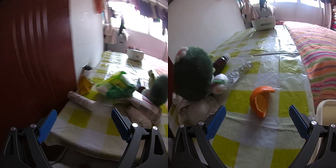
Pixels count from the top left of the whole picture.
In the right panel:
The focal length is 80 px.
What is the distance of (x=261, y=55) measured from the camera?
26.2cm

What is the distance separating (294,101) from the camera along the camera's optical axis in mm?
128

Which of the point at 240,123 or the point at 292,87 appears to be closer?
the point at 240,123

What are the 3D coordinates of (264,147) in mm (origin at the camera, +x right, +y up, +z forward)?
(16, -96, 90)

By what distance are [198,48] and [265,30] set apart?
624 mm

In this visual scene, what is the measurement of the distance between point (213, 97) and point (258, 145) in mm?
154

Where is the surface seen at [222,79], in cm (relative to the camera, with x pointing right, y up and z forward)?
(-6.3, 1.0, 15.8)

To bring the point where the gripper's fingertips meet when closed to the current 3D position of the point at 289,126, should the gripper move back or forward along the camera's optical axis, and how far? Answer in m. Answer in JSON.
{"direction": "back", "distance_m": 0.026}

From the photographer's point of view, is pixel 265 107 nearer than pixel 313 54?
Yes

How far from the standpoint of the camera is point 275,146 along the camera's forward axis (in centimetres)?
8.7

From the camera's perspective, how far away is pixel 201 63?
0.107 metres

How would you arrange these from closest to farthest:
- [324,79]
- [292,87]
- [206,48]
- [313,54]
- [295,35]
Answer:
1. [292,87]
2. [324,79]
3. [313,54]
4. [295,35]
5. [206,48]

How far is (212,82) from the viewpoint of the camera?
0.151 metres

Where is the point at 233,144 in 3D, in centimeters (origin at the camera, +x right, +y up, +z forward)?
(-3.4, -10.2, 10.2)

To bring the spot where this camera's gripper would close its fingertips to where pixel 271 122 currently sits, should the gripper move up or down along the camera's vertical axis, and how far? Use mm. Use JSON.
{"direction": "down", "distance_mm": 26}

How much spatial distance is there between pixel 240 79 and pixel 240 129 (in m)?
0.124

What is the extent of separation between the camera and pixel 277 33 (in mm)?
433

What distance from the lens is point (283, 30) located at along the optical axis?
0.473 meters

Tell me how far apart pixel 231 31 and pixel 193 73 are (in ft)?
3.843

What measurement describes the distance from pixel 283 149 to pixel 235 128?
87mm

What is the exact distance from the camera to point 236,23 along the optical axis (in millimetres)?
1031

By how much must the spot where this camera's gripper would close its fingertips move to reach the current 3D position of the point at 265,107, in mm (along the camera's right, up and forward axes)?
(13, -2, 1)

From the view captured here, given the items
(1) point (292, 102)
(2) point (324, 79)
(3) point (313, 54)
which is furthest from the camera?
(3) point (313, 54)

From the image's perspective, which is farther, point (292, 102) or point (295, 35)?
point (295, 35)

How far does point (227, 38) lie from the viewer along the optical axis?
91.6 cm

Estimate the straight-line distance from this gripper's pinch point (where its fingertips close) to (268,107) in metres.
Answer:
0.021

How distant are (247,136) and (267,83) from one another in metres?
0.116
